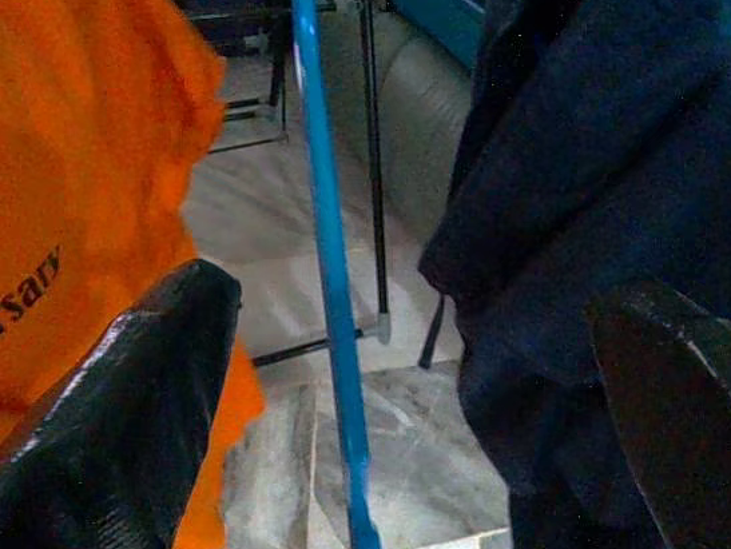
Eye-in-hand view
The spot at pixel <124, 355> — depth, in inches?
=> 2.6 in
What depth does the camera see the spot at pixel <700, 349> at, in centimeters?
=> 7.1 cm
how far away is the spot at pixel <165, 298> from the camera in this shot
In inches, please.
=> 3.1 in
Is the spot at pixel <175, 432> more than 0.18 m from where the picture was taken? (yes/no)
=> No
